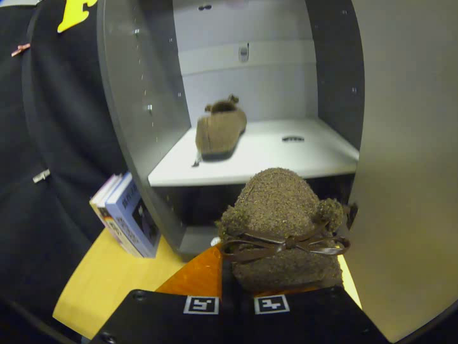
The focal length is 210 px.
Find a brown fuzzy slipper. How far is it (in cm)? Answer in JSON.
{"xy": [221, 127], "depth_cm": 32.2}
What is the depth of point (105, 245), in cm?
53.2
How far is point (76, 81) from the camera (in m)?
0.555
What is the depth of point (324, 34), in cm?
33.5
